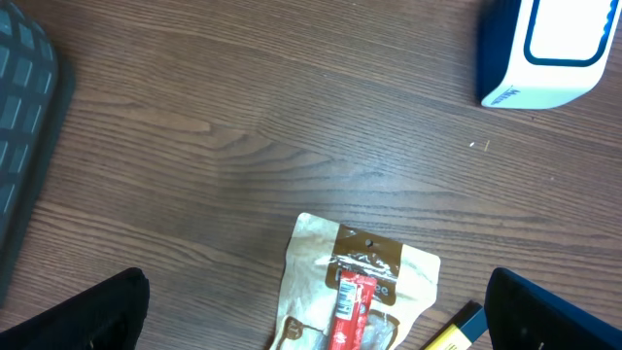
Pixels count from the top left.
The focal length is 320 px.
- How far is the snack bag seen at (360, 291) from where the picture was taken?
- 291 millimeters
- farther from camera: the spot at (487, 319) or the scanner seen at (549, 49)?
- the scanner seen at (549, 49)
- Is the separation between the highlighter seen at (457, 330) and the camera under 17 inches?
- yes
